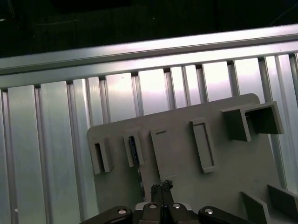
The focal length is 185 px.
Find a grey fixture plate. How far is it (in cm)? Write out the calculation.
Pixel: (223, 163)
Edges: (96, 185), (270, 151)
Apparent size = √((270 - 96)² + (185 - 151)²) = 177 px
Physical size ≈ 20.7 cm
Depth = focal length · physical size / apparent size = 185 · 20.7 / 177 = 21.6 cm
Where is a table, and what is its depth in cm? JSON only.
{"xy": [56, 140], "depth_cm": 21.7}
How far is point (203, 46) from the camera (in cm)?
22.6
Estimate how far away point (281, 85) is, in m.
0.23
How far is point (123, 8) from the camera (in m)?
1.04
